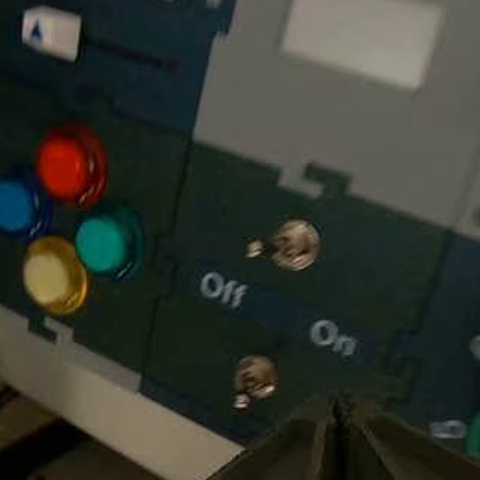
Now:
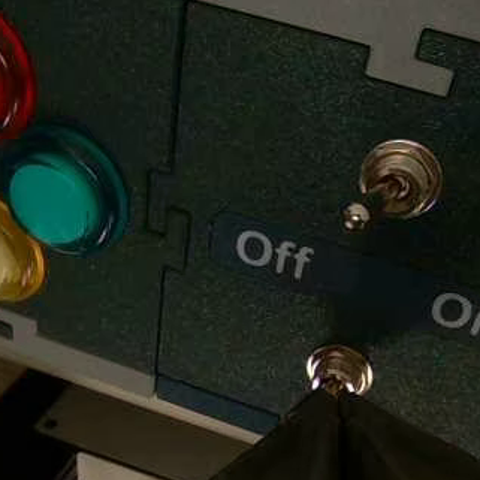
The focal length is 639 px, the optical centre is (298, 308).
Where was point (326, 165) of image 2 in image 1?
[256, 235]
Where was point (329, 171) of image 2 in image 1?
[257, 238]
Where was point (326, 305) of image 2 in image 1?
[251, 326]
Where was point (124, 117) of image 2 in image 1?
[150, 200]
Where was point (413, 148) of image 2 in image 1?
[304, 225]
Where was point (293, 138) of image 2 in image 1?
[240, 218]
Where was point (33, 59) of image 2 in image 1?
[107, 165]
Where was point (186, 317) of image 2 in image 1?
[167, 332]
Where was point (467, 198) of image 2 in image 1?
[331, 258]
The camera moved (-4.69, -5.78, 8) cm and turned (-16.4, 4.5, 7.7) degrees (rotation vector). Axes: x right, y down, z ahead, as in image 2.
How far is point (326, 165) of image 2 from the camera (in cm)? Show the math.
Match in image 1: (256, 235)
Lens distortion: small
With the camera's turn undone = (256, 235) rotated by (16.4, -4.5, -7.7) degrees = (176, 47)
Disparity in x = 176 − 326 = -150 px
Pixels from centre = 176 − 298 = -122 px
Depth = (focal length × move right − pixels from centre × move ahead) / disparity = (639 × (-4.69) − (-122) × 8) / (-150) = (-2996.91 − (-976)) / (-150) = -2020.91 / (-150) = 13.5 cm
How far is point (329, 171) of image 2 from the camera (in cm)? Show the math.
Match in image 1: (257, 238)
Lens distortion: small
With the camera's turn undone = (257, 238) rotated by (16.4, -4.5, -7.7) degrees = (178, 51)
Disparity in x = 178 − 329 = -151 px
Pixels from centre = 178 − 298 = -120 px
Depth = (focal length × move right − pixels from centre × move ahead) / disparity = (639 × (-4.69) − (-120) × 8) / (-151) = (-2996.91 − (-960)) / (-151) = -2036.91 / (-151) = 13.5 cm
